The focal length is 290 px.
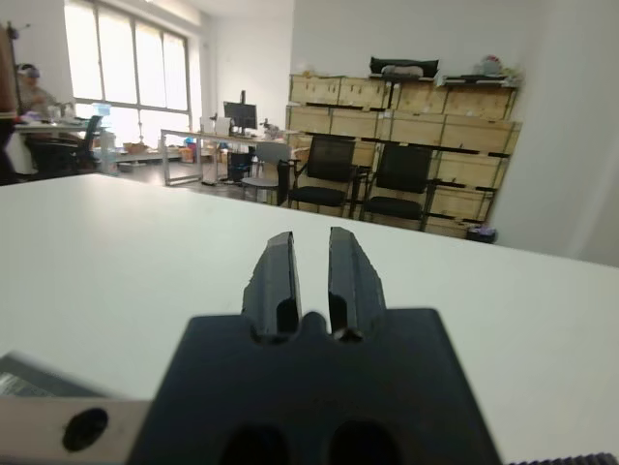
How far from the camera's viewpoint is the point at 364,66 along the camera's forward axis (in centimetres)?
270.3

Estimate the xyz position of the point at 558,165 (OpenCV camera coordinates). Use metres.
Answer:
(1.585, -0.553, 1.883)

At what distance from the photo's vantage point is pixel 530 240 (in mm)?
2051

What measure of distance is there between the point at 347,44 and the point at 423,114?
1040 mm

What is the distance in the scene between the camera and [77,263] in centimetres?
34.8

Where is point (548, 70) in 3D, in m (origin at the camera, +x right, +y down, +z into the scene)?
(1.621, -1.259, 1.981)

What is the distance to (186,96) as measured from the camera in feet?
15.758

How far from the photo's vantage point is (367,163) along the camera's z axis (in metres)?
2.720

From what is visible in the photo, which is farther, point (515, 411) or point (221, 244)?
point (221, 244)

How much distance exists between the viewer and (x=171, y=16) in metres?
4.112

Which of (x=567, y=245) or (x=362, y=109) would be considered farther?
(x=362, y=109)

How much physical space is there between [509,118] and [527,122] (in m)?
0.192

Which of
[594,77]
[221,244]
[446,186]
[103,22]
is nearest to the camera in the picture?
[221,244]

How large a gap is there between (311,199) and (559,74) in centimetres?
191.1

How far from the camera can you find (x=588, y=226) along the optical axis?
1.710 m

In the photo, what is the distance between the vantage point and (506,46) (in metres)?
2.296

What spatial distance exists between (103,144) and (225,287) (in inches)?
140.94

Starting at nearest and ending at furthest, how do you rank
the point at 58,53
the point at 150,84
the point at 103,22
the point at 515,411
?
the point at 515,411, the point at 58,53, the point at 103,22, the point at 150,84

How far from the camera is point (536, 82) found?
6.877 feet

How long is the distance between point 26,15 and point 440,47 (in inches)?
164.91

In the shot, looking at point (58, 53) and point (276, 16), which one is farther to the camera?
point (276, 16)

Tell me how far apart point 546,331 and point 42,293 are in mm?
538

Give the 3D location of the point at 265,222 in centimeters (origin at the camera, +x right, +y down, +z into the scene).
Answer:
(-10.8, -5.2, 57.1)
